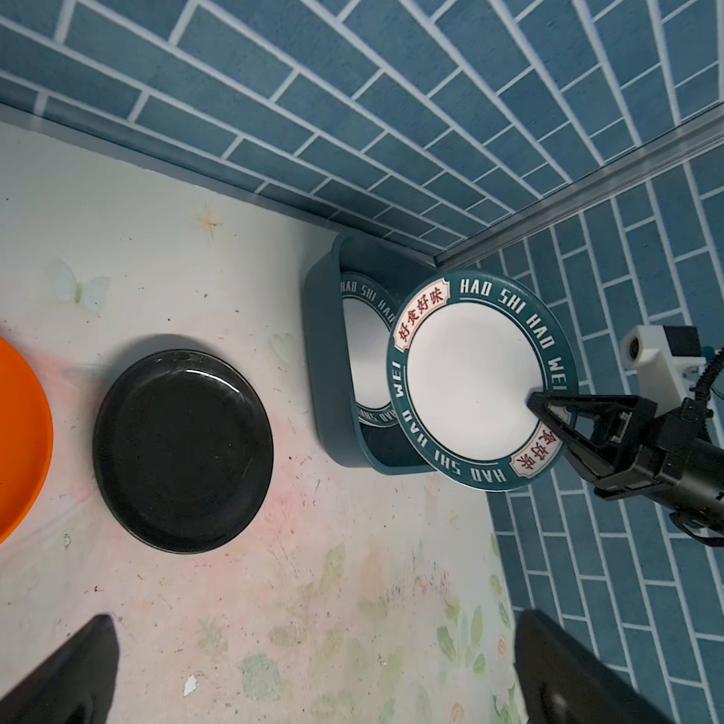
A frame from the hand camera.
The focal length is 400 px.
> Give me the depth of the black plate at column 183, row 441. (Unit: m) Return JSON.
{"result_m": 0.328}
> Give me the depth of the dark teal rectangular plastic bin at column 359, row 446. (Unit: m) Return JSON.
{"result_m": 0.378}
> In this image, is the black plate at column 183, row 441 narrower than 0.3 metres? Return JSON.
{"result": true}
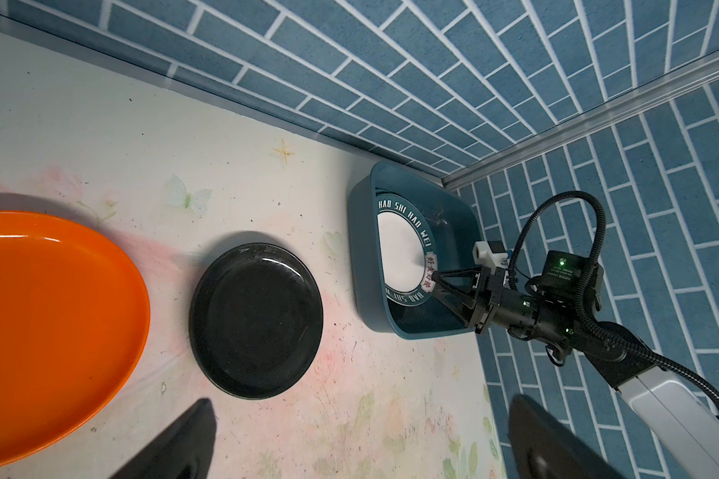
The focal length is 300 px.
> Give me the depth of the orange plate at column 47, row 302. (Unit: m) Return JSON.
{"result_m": 0.220}
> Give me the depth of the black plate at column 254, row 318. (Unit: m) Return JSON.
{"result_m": 0.323}
